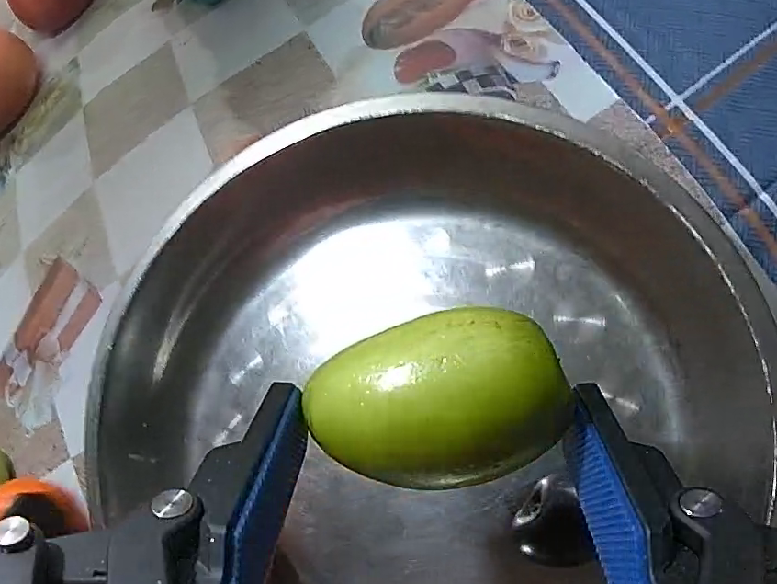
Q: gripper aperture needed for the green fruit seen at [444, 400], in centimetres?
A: About 3 cm
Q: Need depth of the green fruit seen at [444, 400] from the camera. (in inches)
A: About 4 in
